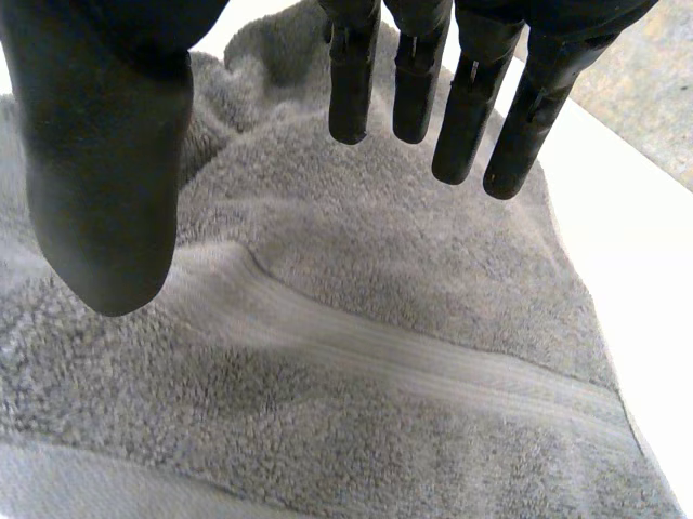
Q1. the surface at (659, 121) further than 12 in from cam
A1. yes

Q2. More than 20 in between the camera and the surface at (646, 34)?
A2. yes

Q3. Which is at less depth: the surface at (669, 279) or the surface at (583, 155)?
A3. the surface at (669, 279)

